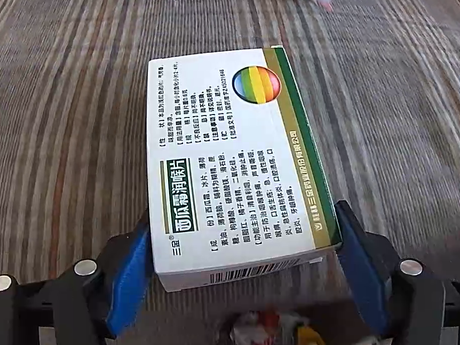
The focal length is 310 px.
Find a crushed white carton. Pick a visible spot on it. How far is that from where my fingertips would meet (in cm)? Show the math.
Where the fingertips would meet: at (250, 209), depth ≈ 13.1 cm
Crushed white carton: at (239, 195), depth ≈ 10.4 cm
Ahead = object depth - fingertip depth = 10.4 - 13.1 = -2.7 cm
Right of the fingertips ≈ -0.4 cm
Down from the fingertips ≈ -1.2 cm
Distance = sqrt(ahead^2 + right^2 + down^2) = sqrt((-2.7)^2 + (-0.4)^2 + (-1.2)^2) = 3.0 cm
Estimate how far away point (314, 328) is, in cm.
10.8
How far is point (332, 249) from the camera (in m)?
0.099
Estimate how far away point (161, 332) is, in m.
0.101
